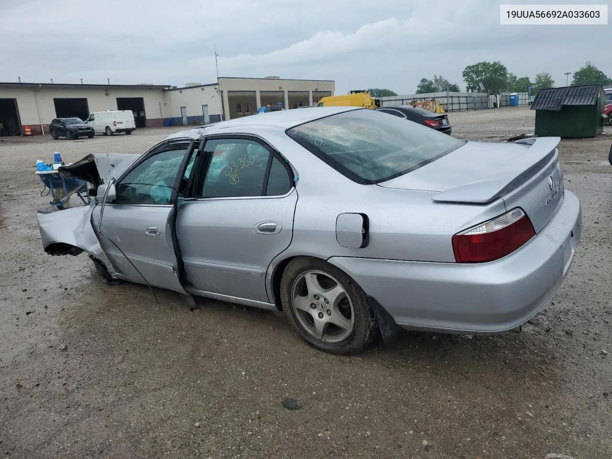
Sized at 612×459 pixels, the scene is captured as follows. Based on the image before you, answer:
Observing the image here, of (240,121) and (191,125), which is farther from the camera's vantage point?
(191,125)

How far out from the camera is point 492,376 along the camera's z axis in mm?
2838

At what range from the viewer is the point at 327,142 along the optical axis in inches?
127

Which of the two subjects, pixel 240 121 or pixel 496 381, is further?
pixel 240 121

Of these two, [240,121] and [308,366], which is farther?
[240,121]

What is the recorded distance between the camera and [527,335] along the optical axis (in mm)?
3260

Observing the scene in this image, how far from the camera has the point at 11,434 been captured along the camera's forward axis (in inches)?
105

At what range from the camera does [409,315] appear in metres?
2.68

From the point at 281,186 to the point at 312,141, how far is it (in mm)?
372

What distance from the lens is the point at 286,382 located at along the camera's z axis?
295cm

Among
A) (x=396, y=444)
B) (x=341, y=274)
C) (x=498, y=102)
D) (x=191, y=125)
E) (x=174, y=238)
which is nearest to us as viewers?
(x=396, y=444)

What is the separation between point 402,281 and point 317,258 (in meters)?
0.57

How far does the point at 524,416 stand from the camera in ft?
8.13

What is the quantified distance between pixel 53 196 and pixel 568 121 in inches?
560

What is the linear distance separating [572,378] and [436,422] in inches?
35.1

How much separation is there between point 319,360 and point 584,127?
1477 cm

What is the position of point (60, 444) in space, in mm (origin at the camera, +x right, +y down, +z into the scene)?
(-1292, 1136, 2561)

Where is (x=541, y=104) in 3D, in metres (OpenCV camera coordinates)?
(7.19, -3.82, 14.82)

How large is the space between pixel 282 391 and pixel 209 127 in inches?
81.6

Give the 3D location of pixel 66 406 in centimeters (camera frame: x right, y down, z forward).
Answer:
(-142, 105, 288)

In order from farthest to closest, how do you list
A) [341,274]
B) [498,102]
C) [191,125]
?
1. [498,102]
2. [191,125]
3. [341,274]

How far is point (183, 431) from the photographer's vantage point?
2.59m

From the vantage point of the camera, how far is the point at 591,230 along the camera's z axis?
17.9 ft
